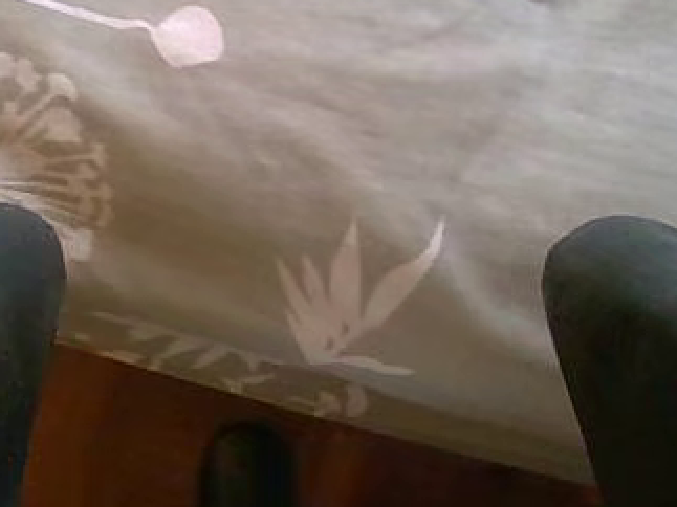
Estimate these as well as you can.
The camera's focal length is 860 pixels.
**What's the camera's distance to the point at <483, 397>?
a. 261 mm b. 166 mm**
a.

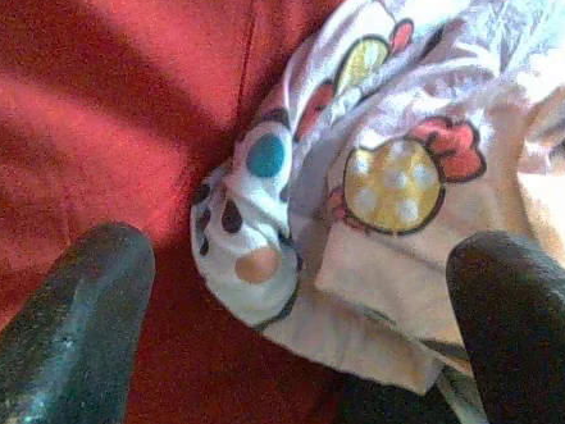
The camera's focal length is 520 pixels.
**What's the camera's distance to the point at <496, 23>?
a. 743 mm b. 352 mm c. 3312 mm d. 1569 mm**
b.

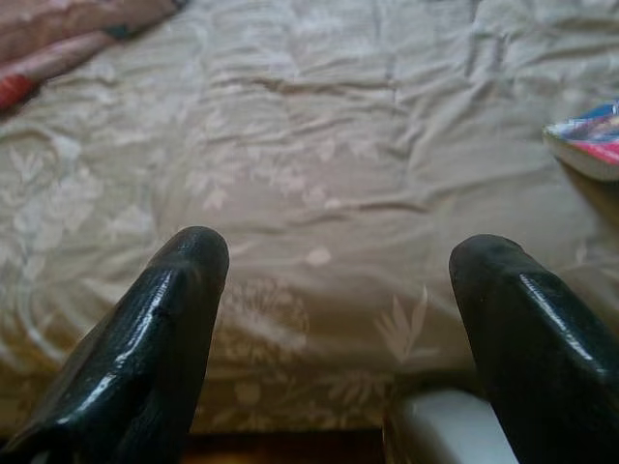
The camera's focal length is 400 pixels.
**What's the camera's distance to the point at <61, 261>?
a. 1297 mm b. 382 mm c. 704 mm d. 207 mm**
b.

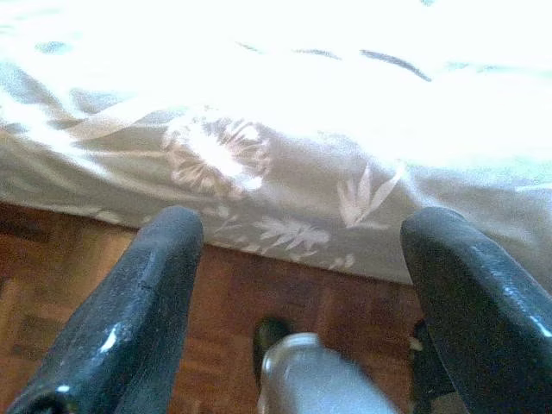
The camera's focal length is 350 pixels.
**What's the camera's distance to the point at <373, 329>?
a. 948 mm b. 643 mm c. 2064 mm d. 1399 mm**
b.

